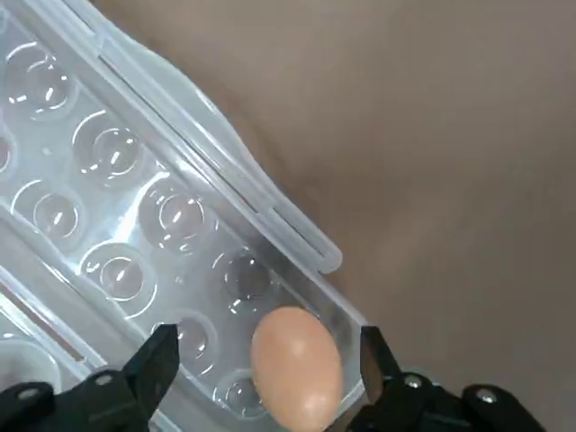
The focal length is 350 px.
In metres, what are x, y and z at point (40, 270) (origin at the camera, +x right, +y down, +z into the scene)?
(-0.132, 0.026, 0.183)

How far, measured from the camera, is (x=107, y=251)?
18.5cm

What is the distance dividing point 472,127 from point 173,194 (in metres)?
0.16

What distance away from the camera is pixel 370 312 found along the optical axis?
0.19 meters

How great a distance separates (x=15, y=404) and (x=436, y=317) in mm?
181

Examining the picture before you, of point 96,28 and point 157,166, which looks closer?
point 96,28

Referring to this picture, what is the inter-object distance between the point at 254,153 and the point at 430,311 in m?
0.13

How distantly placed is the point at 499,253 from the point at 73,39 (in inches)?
9.42

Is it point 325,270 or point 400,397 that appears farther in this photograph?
point 325,270

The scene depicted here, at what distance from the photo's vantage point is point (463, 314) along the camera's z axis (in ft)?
0.62

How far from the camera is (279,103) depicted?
7.09 inches

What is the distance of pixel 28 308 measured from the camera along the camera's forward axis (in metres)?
0.18

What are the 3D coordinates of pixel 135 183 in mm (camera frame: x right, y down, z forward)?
(-81, -20, 182)

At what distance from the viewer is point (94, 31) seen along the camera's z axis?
0.503 feet

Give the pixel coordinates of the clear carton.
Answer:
(135, 216)

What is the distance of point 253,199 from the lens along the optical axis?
168mm

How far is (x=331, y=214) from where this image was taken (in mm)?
185

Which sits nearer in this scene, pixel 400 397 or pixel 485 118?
pixel 400 397
